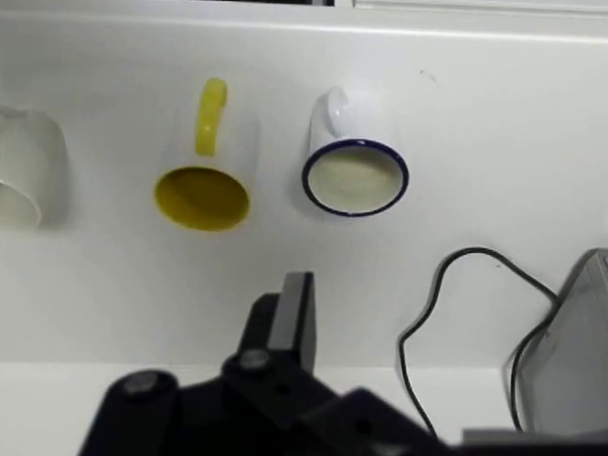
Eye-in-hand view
farther item, the spot at pixel (2, 429) vs the spot at pixel (245, 187)	The spot at pixel (2, 429)
deeper of the spot at pixel (338, 454) and the spot at pixel (69, 192)	The spot at pixel (69, 192)
Euclidean distance the spot at pixel (354, 60) to the spot at pixel (338, 454)	48.4 cm
depth reading for the spot at pixel (144, 186)	66.6 cm
camera range to the spot at pixel (472, 242)	70.8 cm
camera range to the spot at pixel (354, 60)	53.4 cm
